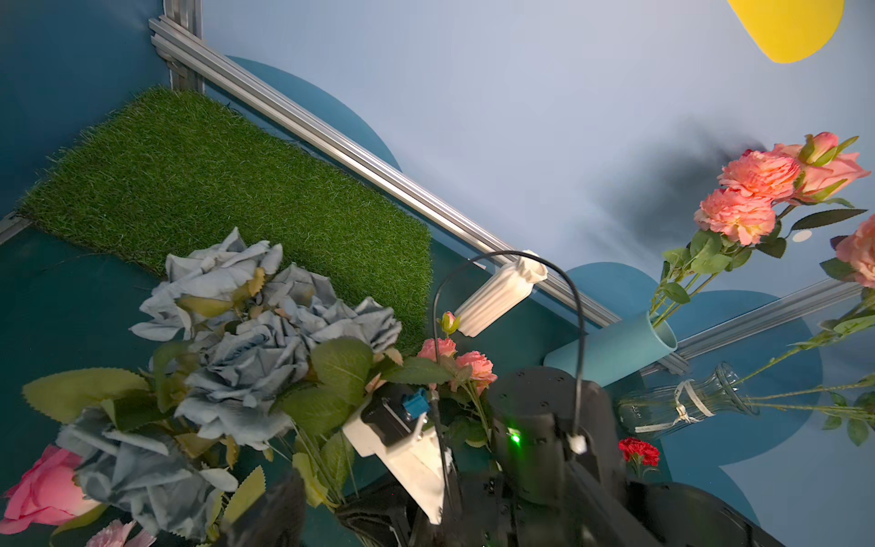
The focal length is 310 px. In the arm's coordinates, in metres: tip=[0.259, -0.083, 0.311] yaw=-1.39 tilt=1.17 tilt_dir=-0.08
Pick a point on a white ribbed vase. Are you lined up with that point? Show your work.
White ribbed vase: pixel (506, 289)
Spot straight below the gripper: (272, 513)
Error right in the image ≈ 0.229 m
Error up in the image ≈ 0.260 m
Image right, in the arm's axes = (cos(yaw), sin(yaw)) = (cos(-1.39), sin(-1.39)) = (0.180, -0.984)
Image up, in the arm's axes = (-sin(yaw), cos(yaw)) = (0.984, 0.180)
Move = error right × image right + error up × image up = 0.229 × (0.180, -0.984) + 0.260 × (0.984, 0.180) = (0.297, -0.179) m
Goal = tip + move = (0.259, -0.083) + (0.297, -0.179) = (0.556, -0.262) m
Length of the move = √(0.297² + (-0.179)²) = 0.347 m
Lined up (within 0.02 m)? 0.347 ≥ 0.02, so no
